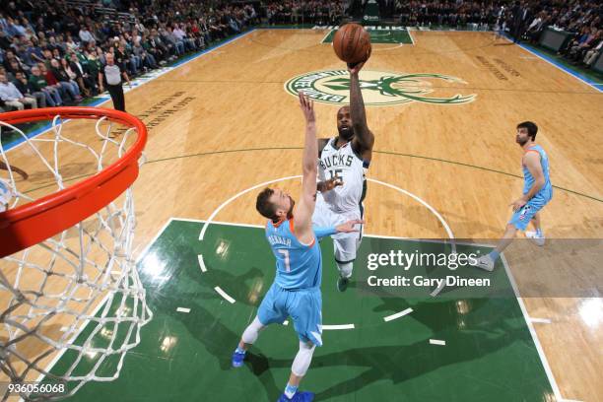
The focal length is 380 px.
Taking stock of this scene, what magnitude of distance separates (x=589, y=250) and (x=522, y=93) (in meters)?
7.42

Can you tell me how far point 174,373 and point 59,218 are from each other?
79.6 inches

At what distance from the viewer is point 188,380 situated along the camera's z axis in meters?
3.13

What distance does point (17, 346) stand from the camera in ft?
11.1

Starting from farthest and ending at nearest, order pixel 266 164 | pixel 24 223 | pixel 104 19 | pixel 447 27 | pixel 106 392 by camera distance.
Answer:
pixel 447 27 > pixel 104 19 > pixel 266 164 > pixel 106 392 > pixel 24 223

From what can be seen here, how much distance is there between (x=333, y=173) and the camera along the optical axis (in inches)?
135

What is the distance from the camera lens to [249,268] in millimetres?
4301

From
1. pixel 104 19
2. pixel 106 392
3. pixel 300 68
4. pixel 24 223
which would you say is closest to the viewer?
pixel 24 223

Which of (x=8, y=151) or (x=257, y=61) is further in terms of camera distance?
(x=257, y=61)

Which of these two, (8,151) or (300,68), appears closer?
(8,151)

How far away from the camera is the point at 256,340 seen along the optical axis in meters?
3.45

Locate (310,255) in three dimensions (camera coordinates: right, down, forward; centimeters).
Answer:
(7, 38, 262)

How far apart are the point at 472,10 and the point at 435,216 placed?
73.0 ft

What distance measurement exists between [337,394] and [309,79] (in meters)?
10.4

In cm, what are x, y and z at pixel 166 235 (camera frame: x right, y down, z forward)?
(-175, 45, 486)

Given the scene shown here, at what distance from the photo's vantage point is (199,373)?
3.18 m

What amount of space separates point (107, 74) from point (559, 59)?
52.1 ft

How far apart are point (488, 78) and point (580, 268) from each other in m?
9.23

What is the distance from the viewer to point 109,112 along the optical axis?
9.46ft

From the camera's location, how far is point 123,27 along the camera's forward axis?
51.0 feet

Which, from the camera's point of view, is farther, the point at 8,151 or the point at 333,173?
the point at 8,151

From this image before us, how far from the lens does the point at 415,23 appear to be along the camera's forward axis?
23.1 metres

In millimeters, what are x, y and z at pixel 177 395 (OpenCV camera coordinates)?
(-991, 1559, 3016)
